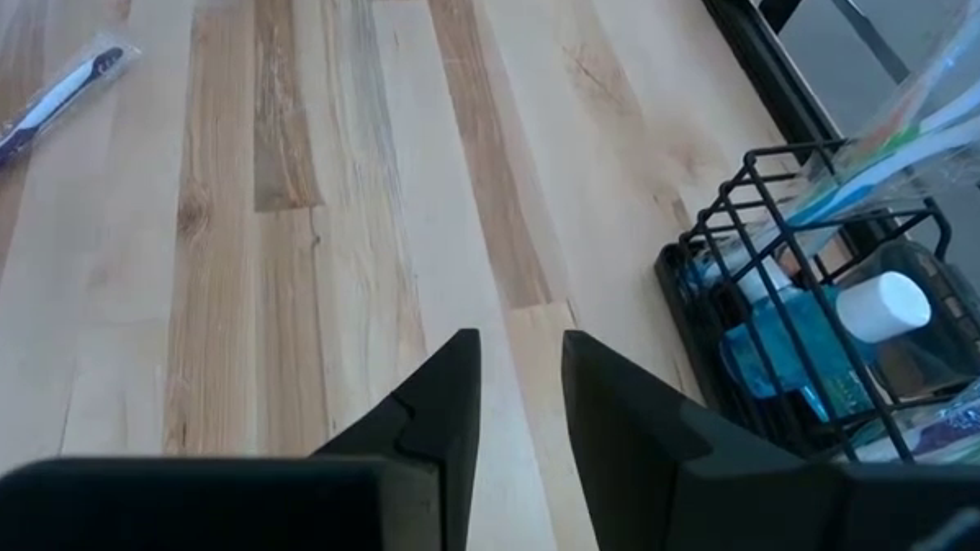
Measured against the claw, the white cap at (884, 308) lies right.
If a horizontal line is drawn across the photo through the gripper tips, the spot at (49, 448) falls below it.
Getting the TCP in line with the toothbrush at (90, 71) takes 266 millimetres to the left and 51 millimetres up.
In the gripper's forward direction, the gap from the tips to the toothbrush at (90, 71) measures 275 millimetres.
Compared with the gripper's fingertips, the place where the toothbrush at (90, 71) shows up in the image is higher.
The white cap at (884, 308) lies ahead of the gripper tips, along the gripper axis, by 83 millimetres.
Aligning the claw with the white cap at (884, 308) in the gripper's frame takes 144 millimetres to the right and 31 millimetres down.
